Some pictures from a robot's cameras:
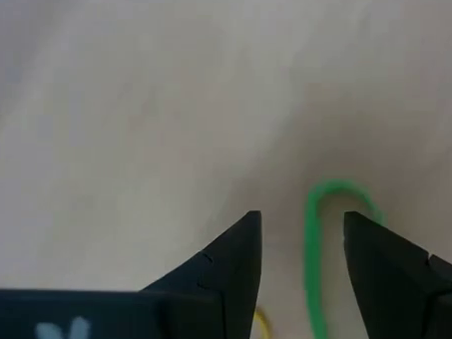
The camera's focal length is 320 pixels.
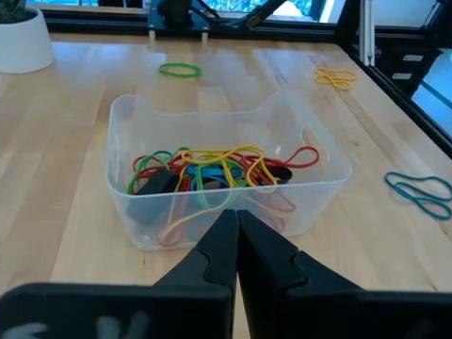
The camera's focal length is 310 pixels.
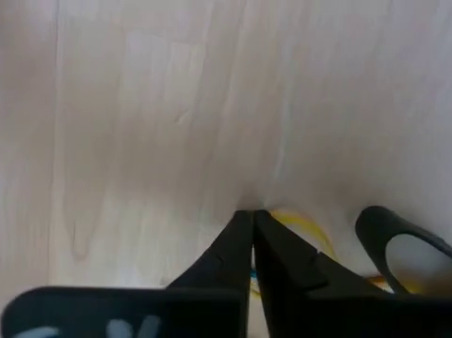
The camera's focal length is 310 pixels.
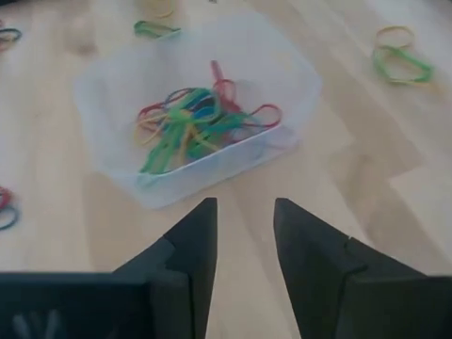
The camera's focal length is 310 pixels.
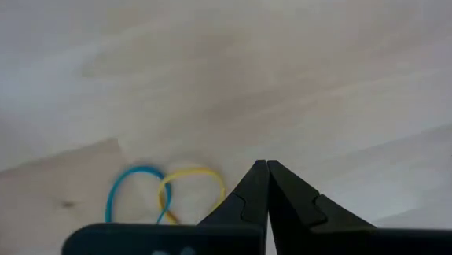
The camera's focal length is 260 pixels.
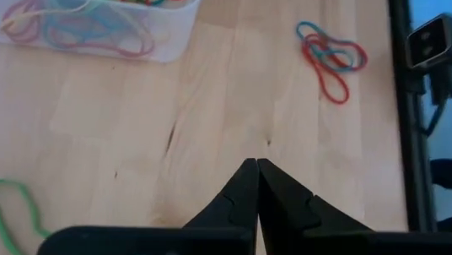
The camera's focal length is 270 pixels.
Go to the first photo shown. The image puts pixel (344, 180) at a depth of 4.3 inches.
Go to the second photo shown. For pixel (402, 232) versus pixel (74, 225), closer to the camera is pixel (74, 225).
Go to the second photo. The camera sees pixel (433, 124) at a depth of 18.8 inches.
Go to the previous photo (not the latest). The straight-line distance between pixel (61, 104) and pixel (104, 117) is 0.8 inches.
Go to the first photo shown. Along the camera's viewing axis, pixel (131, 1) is 4.9 inches out.
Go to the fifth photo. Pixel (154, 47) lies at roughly 4.9 inches from the camera.
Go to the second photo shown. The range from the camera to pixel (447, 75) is 109.4 inches.
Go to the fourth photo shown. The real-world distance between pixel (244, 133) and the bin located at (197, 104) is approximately 2.4 inches.
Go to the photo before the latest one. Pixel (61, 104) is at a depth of 5.1 inches.
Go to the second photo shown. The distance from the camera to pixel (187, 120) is 13.4 inches.
